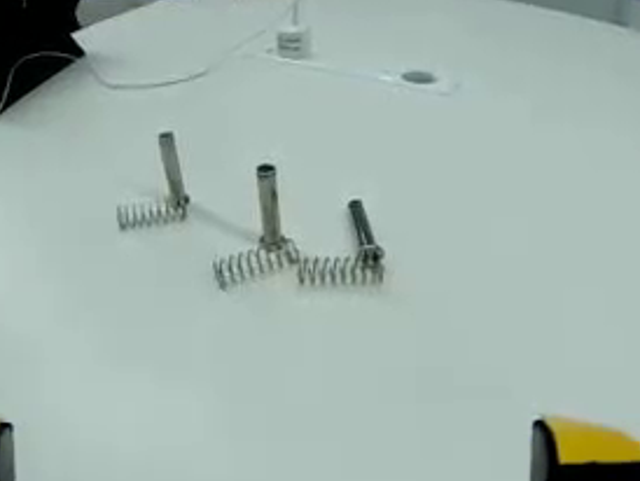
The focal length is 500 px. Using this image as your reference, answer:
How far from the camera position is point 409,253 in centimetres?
31.5

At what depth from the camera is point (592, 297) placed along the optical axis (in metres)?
0.28

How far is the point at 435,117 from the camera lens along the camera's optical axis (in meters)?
0.47

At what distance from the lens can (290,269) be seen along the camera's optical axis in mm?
304

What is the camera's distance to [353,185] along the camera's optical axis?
37.6 cm

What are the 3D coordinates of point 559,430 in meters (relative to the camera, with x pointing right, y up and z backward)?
(0.051, -0.041, -0.089)

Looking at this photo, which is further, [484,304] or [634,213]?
[634,213]

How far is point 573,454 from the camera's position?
0.08 meters

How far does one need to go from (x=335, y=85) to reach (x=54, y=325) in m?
0.40

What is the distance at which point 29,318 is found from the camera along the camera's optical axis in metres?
0.27

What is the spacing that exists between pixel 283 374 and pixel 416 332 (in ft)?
0.25

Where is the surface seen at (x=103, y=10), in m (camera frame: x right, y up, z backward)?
(-1.737, 1.855, -3.389)

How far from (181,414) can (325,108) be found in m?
0.35

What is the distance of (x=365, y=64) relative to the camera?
0.58 m

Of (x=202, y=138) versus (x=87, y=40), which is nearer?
(x=202, y=138)

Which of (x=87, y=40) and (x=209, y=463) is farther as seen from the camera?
(x=87, y=40)

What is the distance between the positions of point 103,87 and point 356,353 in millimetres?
498

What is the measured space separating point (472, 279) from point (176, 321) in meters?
0.18

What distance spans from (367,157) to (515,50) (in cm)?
40.4

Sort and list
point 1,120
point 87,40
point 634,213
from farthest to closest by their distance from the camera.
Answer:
1. point 87,40
2. point 1,120
3. point 634,213

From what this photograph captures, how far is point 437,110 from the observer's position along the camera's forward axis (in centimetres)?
48.0

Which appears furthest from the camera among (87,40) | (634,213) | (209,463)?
(87,40)

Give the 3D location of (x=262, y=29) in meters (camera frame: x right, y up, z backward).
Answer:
(-0.087, 0.336, -0.726)
